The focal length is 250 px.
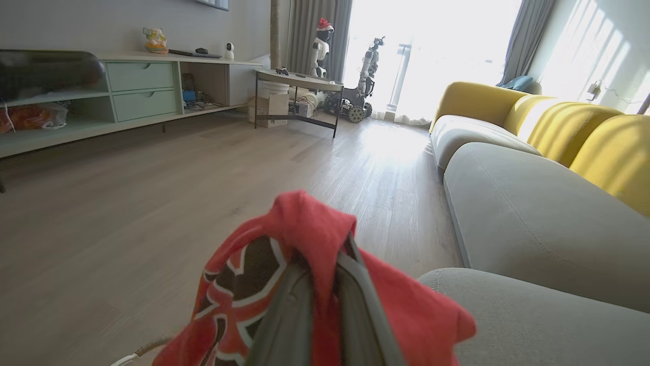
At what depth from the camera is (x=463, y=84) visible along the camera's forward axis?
98.02 inches

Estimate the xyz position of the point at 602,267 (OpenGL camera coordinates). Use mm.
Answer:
(589, -180, -512)

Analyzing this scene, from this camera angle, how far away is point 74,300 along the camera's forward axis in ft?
2.087

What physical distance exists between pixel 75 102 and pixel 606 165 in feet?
8.731

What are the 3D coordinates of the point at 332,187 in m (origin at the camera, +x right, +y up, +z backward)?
(0.048, -0.027, -1.449)

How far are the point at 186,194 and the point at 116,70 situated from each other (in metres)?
0.761

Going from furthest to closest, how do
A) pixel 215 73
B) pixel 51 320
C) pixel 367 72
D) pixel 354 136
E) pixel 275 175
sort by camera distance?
pixel 367 72 > pixel 354 136 > pixel 215 73 > pixel 275 175 > pixel 51 320

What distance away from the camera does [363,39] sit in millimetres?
3517

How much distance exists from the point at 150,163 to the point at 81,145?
0.483m

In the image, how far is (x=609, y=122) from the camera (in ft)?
3.962

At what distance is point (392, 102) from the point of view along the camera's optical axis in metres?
3.669

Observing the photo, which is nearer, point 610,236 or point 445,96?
point 610,236

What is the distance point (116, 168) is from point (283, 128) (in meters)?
1.418

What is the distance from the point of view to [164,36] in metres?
1.683

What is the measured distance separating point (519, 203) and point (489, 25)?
129.90 inches

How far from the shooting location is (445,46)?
323.4 cm

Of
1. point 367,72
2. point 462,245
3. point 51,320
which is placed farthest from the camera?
point 367,72

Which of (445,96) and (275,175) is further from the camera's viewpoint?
(445,96)

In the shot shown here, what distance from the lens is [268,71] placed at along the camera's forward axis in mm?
2318

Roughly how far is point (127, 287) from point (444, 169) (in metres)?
1.739

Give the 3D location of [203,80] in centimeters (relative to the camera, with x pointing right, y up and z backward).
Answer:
(-101.0, 86.0, -210.8)

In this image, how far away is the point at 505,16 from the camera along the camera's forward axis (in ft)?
9.549

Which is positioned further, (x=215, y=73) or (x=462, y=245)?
(x=215, y=73)
